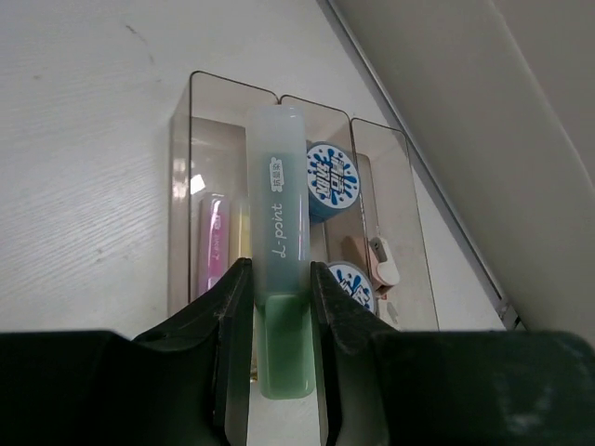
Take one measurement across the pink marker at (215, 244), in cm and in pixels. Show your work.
Physical size ≈ 2.2 cm
Edges: (200, 244), (228, 245)
Apparent size = sqrt((228 - 200)^2 + (245 - 244)^2) = 28 px
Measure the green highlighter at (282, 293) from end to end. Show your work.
Physical size ≈ 11.4 cm
Edges: (274, 106), (287, 397)
Apparent size = sqrt((287 - 274)^2 + (397 - 106)^2) = 291 px
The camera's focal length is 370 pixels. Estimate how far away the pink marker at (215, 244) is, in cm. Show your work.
Distance = focal length * physical size / apparent size = 370 * 2.2 / 28 = 29.1 cm
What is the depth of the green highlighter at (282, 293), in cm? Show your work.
Distance = focal length * physical size / apparent size = 370 * 11.4 / 291 = 14.5 cm
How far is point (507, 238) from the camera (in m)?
0.520
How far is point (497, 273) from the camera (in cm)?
55.2
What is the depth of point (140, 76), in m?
0.323
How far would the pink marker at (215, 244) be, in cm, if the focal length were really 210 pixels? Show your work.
Distance = focal length * physical size / apparent size = 210 * 2.2 / 28 = 16.5 cm
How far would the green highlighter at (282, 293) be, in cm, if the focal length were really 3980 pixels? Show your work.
Distance = focal length * physical size / apparent size = 3980 * 11.4 / 291 = 155.9 cm
